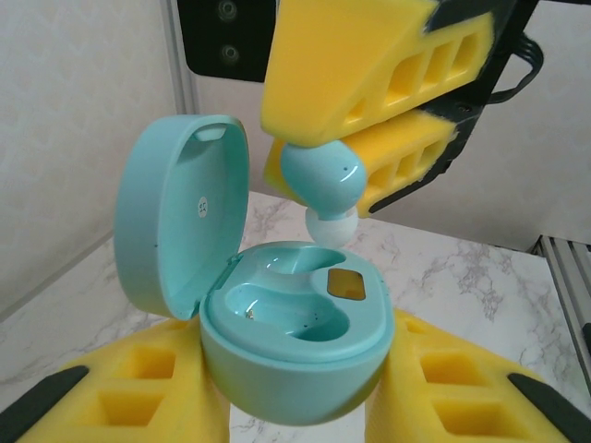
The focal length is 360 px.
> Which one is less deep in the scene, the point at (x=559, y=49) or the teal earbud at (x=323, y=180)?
The teal earbud at (x=323, y=180), I think.
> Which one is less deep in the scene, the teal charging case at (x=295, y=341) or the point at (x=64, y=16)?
The teal charging case at (x=295, y=341), I think.
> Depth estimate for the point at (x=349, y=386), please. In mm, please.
About 60 millimeters from the camera.
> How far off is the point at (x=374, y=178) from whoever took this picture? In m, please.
Looks like 0.104 meters.
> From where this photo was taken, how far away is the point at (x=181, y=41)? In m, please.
Somewhere near 0.679 meters.
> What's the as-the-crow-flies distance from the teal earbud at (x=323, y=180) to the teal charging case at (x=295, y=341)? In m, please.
~0.032 meters
